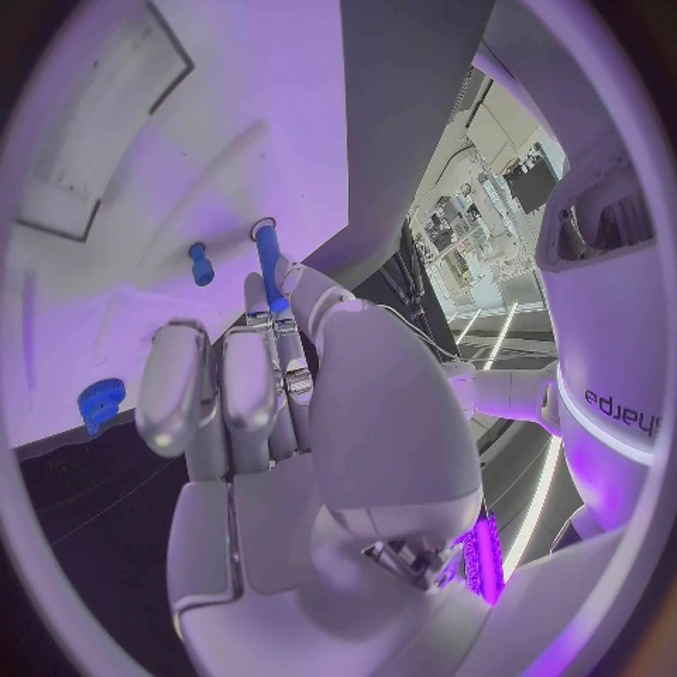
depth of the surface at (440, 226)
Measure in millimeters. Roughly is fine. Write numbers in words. two thousand eight hundred ninety-one millimetres
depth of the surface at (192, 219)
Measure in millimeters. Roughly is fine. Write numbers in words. eighty-four millimetres
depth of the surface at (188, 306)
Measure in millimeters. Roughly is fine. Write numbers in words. one hundred forty-one millimetres
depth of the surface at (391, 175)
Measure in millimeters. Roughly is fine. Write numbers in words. one hundred eighty-six millimetres
